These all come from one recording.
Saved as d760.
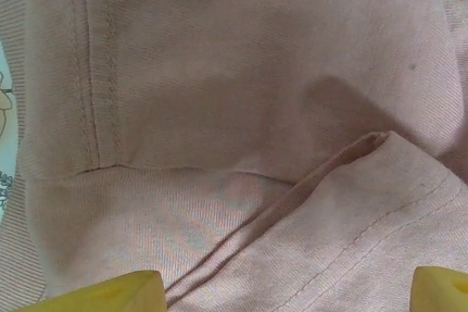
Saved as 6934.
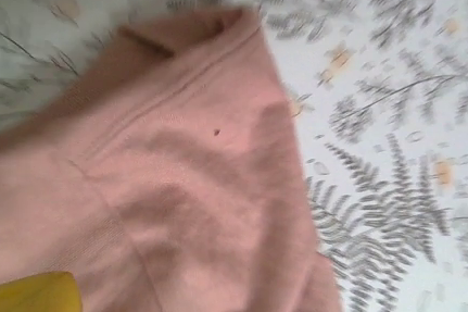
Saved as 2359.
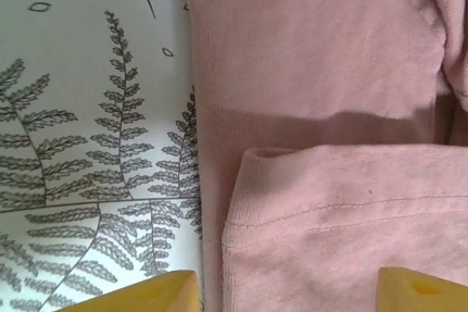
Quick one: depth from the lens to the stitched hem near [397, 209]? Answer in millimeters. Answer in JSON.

{"estimate_mm": 140}

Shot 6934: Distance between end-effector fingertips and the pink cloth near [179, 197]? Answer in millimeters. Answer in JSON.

{"estimate_mm": 82}

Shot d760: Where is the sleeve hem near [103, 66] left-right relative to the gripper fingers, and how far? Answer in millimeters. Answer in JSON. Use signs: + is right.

{"right_mm": -46}

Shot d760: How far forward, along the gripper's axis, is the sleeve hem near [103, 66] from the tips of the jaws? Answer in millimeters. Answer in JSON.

{"estimate_mm": 32}

